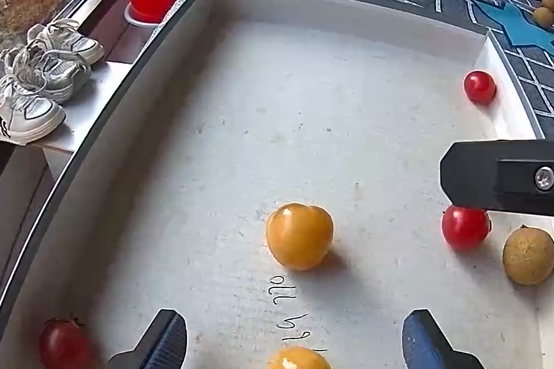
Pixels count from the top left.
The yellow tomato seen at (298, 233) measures 2.4 centimeters across.
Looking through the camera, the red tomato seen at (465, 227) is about 15.3 centimeters away.
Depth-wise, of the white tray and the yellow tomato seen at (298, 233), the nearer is the yellow tomato.
